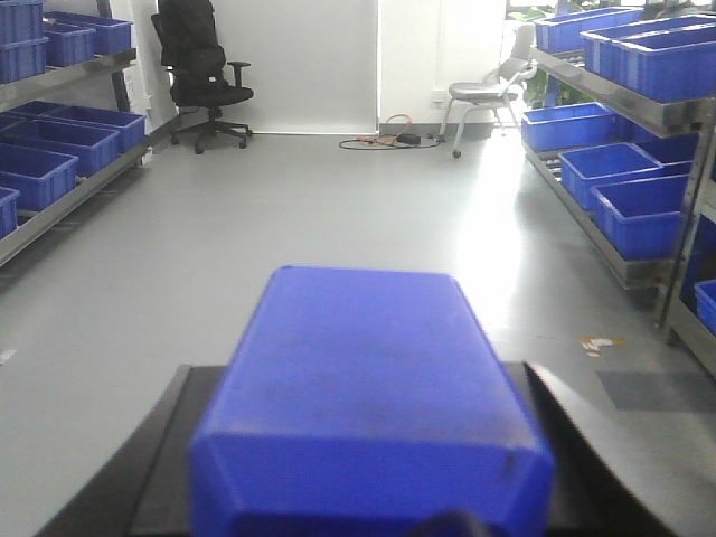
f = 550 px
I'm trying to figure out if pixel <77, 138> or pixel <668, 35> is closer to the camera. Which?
pixel <668, 35>
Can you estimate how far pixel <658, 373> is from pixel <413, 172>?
roughly 2.1 m
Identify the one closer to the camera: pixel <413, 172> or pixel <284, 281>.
pixel <284, 281>
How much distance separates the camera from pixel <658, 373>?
roughly 1.7 m
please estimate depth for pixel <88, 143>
roughly 3.1 m
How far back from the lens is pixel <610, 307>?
roughly 2.0 m
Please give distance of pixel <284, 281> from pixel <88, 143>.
roughly 3.4 m
